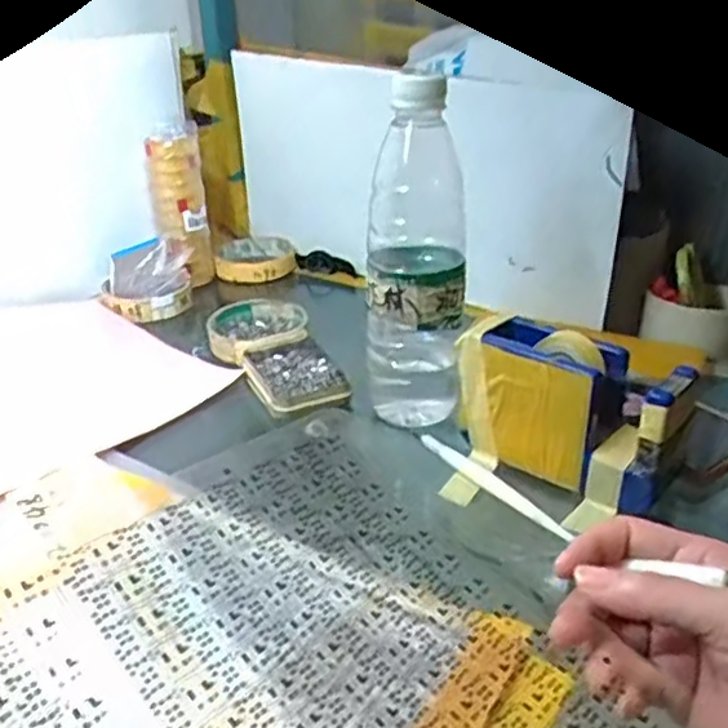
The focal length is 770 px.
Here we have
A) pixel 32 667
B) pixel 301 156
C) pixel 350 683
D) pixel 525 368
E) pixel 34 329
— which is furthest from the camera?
pixel 301 156

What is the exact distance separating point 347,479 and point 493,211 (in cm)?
54.1

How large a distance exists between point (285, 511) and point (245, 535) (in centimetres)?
2.1

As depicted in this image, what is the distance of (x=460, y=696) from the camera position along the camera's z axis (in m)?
0.268

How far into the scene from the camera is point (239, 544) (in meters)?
0.295

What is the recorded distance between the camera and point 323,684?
0.858 ft

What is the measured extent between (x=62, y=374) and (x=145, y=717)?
0.433 metres

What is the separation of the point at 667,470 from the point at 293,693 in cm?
32.1

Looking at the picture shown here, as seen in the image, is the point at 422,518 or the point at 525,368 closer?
the point at 525,368

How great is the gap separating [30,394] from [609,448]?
16.70 inches

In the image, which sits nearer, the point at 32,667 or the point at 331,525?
the point at 32,667

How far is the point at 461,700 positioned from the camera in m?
0.267

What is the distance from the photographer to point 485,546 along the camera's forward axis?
1.735 ft

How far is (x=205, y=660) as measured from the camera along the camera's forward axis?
0.845 feet

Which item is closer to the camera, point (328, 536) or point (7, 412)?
point (328, 536)

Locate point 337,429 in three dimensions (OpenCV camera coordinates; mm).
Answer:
(-12, 30, 357)

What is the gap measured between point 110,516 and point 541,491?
26.1cm

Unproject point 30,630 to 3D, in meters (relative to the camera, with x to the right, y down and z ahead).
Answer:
(-0.105, 0.084, 0.242)

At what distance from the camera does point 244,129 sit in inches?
32.72

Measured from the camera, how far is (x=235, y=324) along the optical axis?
68.5cm

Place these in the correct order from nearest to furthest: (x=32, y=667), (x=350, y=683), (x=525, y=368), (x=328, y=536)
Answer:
1. (x=32, y=667)
2. (x=350, y=683)
3. (x=328, y=536)
4. (x=525, y=368)

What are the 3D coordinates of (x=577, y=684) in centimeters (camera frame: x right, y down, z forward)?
(7.7, 11.5, 27.6)

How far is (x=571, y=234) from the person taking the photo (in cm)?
69.0
